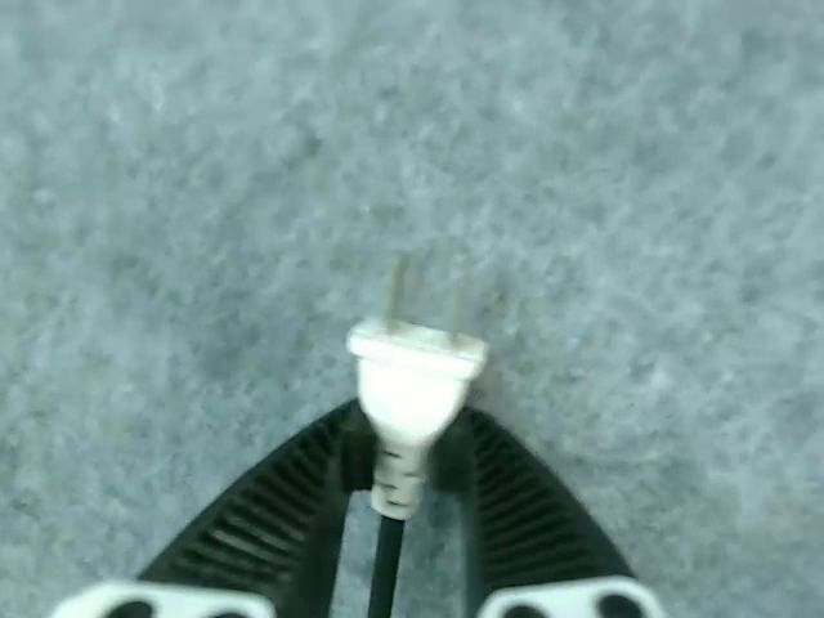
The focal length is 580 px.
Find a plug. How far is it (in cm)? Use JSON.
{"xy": [416, 370], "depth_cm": 10.2}
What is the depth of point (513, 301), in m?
0.104
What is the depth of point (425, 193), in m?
0.102
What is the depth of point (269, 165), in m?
0.107
